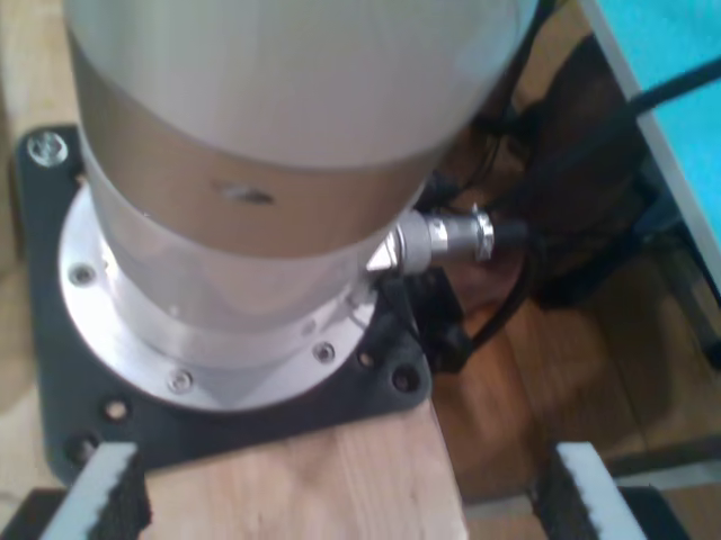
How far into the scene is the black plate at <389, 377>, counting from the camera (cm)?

~28.0cm

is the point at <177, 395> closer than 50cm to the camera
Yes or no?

yes

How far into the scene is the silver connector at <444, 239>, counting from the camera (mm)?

~262mm

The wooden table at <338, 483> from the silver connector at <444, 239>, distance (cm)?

~10.2cm

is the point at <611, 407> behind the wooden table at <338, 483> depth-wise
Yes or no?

yes

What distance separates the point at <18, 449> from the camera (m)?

~0.239m

